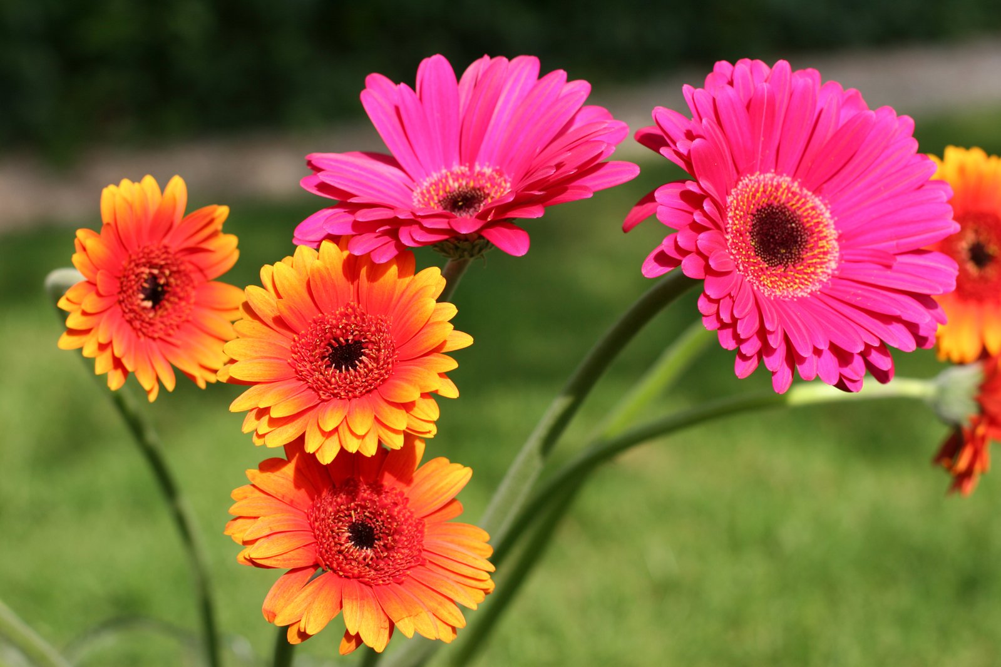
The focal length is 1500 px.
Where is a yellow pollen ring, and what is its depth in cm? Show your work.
Location: (781, 236)
Endpoints: (746, 176), (813, 291)
Size in pixels = √((813 − 746)² + (291 − 176)²) = 133 px
Actual size ≈ 3.8 cm
Distance = focal length × actual size / size in pixels = 1500 × 3.8 / 133 = 42.9 cm
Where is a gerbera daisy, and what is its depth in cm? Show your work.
Location: (464, 160)
Endpoints: (297, 229), (623, 124)
Size in pixels = √((623 − 297)² + (229 − 124)²) = 342 px
Actual size ≈ 9.9 cm
Distance = focal length × actual size / size in pixels = 1500 × 9.9 / 342 = 43.4 cm
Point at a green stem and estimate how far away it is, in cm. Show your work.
Location: (686, 420)
Endpoints: (496, 543), (932, 381)
Size in pixels = √((932 − 496)² + (543 − 381)²) = 465 px
Actual size ≈ 14.0 cm
Distance = focal length × actual size / size in pixels = 1500 × 14.0 / 465 = 45.2 cm
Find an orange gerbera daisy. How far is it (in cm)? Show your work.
Location: (362, 544)
Endpoints: (230, 512), (489, 574)
Size in pixels = √((489 − 230)² + (574 − 512)²) = 266 px
Actual size ≈ 7.0 cm
Distance = focal length × actual size / size in pixels = 1500 × 7.0 / 266 = 39.5 cm
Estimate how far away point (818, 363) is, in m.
0.395
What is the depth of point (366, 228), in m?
0.398
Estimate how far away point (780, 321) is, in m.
0.398
